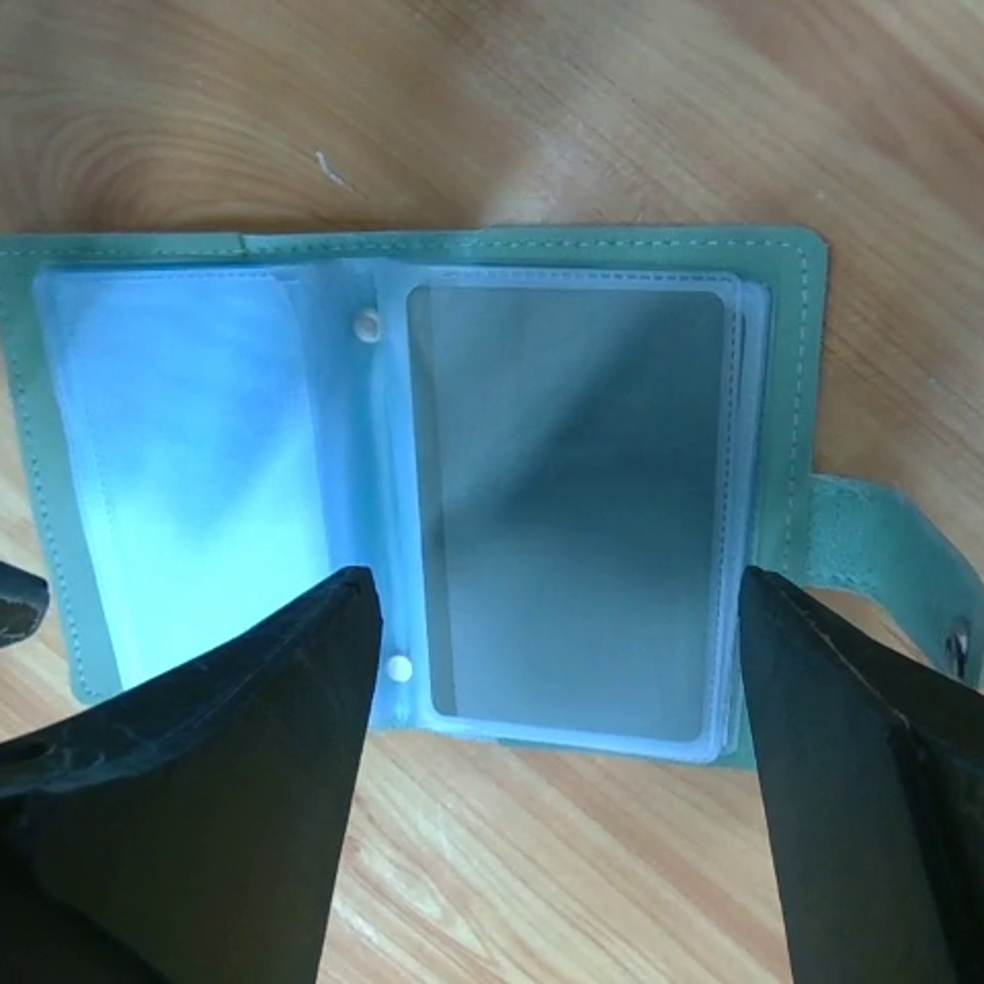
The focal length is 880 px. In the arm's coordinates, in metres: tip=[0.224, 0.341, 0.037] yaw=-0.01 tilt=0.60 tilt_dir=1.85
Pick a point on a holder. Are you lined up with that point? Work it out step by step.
Holder: at (402, 493)
Spot straight below the gripper: (542, 558)
Offset right in the picture ≈ -0.027 m
Offset up in the picture ≈ 0.012 m
Picture right, in the arm's axes = (cos(yaw), sin(yaw)) = (cos(-0.01), sin(-0.01)) = (1.000, -0.010)
Picture up, in the arm's axes = (-sin(yaw), cos(yaw)) = (0.010, 1.000)
Move = offset right · picture right + offset up · picture up = -0.027 · (1.000, -0.010) + 0.012 · (0.010, 1.000) = (-0.027, 0.012) m
Target = tip + move = (0.224, 0.341) + (-0.027, 0.012) = (0.197, 0.353) m
Distance to move = √((-0.027)² + 0.012²) = 0.030 m
Lined up (within 0.02 m)? 0.030 ≥ 0.02, so no
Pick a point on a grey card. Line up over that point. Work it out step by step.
Grey card: at (575, 493)
Spot straight below the gripper: (542, 558)
Offset right in the picture ≈ 0.006 m
Offset up in the picture ≈ 0.013 m
Picture right, in the arm's axes = (cos(yaw), sin(yaw)) = (cos(-0.01), sin(-0.01)) = (1.000, -0.010)
Picture up, in the arm's axes = (-sin(yaw), cos(yaw)) = (0.010, 1.000)
Move = offset right · picture right + offset up · picture up = 0.006 · (1.000, -0.010) + 0.013 · (0.010, 1.000) = (0.006, 0.013) m
Target = tip + move = (0.224, 0.341) + (0.006, 0.013) = (0.230, 0.354) m
Distance to move = √(0.006² + 0.013²) = 0.014 m
Lined up before the move (within 0.02 m)? 0.014 < 0.02, so yes
